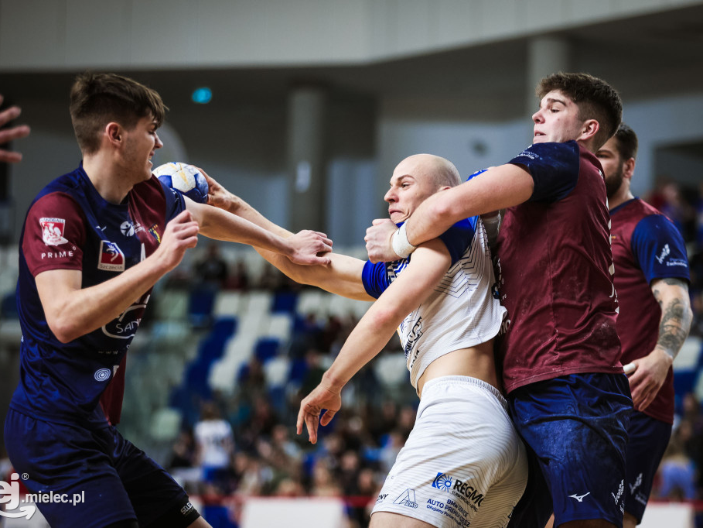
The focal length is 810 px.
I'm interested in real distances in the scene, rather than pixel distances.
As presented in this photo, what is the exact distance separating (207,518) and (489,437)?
5945 millimetres

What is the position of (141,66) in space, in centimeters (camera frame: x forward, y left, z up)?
(1852, 479, 448)

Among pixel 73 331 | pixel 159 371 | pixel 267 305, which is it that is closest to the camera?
pixel 73 331

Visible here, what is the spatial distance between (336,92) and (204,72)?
130 inches

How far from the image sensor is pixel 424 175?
316 centimetres

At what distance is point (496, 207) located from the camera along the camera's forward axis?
279 cm

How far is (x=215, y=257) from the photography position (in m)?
18.1

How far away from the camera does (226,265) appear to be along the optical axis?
60.1ft

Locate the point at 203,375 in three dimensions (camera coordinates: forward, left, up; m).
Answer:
(13.44, 2.44, -1.85)

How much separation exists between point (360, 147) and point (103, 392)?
19026mm

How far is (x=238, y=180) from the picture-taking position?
2235 cm

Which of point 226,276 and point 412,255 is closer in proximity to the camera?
point 412,255

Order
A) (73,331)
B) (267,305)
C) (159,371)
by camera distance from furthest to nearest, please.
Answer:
(267,305) > (159,371) > (73,331)

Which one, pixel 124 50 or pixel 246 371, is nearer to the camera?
pixel 246 371

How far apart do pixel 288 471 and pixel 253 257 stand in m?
9.47

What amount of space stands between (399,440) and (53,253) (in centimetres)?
792

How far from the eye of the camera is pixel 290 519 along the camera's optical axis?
7.63 metres

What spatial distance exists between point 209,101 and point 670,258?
18261mm

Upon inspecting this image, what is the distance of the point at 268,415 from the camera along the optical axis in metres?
11.8

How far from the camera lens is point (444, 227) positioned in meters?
2.82

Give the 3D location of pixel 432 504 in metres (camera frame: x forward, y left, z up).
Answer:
(2.68, -0.27, -0.79)

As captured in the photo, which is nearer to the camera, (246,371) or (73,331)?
(73,331)

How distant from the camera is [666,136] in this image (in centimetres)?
1798
